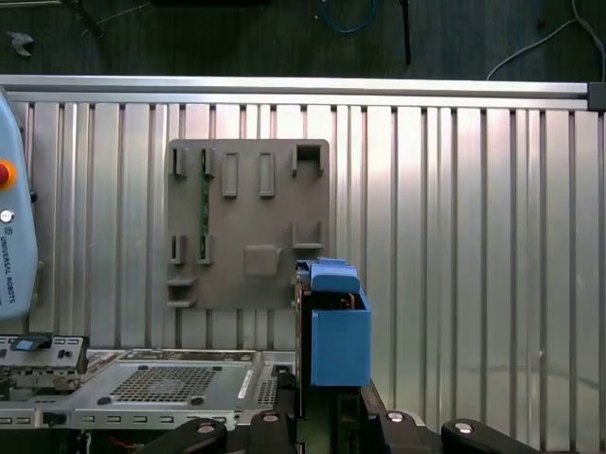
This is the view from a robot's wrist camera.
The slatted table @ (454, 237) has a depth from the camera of 48.9 cm.
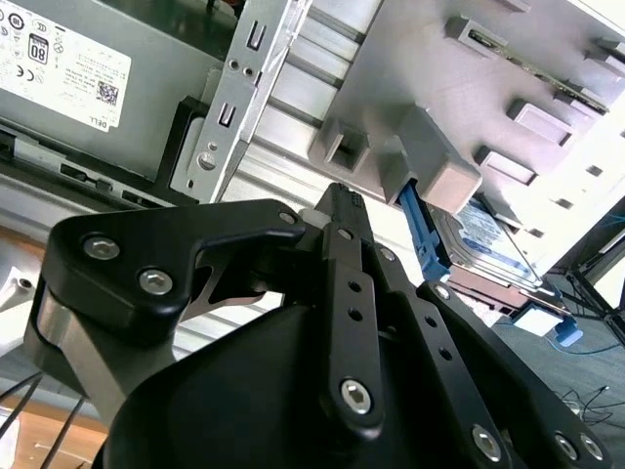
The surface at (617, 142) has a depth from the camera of 35.4 cm.
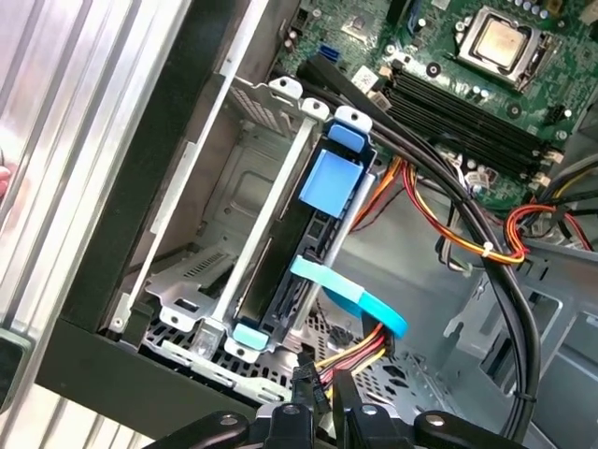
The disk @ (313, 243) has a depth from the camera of 17.9 cm.
